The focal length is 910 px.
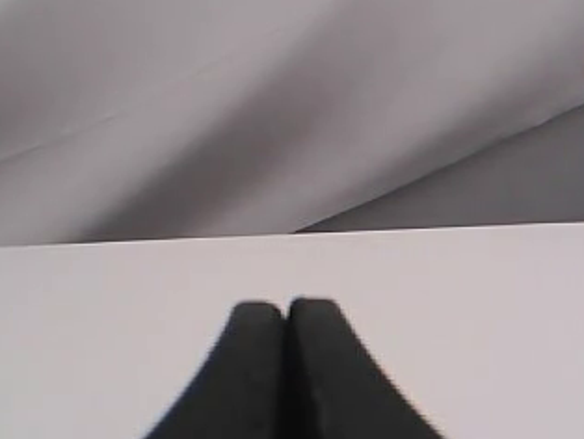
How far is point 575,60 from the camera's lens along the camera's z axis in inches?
27.36

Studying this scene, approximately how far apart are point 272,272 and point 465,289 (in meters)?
0.113

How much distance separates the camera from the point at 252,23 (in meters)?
0.680

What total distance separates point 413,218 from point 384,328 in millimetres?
306

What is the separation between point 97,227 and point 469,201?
1.017 feet

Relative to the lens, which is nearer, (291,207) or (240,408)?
(240,408)

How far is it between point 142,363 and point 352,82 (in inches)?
12.61

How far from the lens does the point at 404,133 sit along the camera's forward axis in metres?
0.728

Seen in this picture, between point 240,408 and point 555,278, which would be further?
point 555,278

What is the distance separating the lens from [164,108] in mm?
714

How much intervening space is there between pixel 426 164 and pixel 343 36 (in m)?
0.132

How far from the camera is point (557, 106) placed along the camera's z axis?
71.7 centimetres

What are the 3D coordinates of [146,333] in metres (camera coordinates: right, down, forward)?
(-0.078, 0.061, 0.494)

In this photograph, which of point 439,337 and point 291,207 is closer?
point 439,337

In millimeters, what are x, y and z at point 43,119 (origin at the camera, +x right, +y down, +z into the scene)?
(-198, -79, 723)

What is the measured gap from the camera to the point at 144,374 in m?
0.461

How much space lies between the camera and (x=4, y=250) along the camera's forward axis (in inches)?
23.76

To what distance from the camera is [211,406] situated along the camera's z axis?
9.4 centimetres

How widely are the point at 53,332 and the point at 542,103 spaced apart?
0.417 metres

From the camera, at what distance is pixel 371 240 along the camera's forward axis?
557 mm

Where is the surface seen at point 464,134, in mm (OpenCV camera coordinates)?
(137, -68, 730)

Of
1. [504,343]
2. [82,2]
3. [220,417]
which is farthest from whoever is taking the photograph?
[82,2]

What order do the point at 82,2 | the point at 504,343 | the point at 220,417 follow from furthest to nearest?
the point at 82,2
the point at 504,343
the point at 220,417
